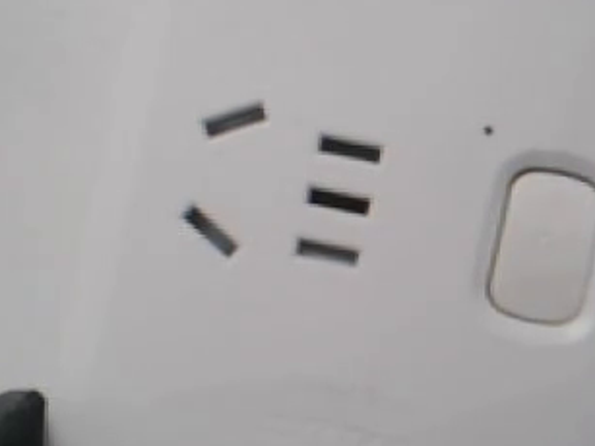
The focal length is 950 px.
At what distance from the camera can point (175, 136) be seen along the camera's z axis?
0.357ft

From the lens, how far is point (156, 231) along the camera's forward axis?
108mm

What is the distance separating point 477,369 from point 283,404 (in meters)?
0.022

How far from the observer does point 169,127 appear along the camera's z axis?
0.357ft

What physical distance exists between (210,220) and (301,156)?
13 mm

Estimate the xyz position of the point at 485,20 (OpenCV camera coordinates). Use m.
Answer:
(0.021, -0.023, 0.108)

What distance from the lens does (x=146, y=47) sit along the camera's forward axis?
110 mm

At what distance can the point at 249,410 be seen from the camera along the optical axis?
10.7 cm

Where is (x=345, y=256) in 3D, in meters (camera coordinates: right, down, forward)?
(0.006, 0.004, 0.108)

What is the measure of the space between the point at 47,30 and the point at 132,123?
4.9cm

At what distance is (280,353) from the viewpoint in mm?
107

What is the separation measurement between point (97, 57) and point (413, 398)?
3.00 inches

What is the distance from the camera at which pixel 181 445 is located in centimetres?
10.7

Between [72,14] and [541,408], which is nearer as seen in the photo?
[541,408]

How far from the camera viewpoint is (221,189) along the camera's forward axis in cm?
10.8

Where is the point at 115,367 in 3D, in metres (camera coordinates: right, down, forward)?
(-0.020, 0.016, 0.108)

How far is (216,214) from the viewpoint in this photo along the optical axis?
0.108 meters

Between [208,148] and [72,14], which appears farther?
[72,14]

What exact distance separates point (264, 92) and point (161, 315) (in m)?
0.028
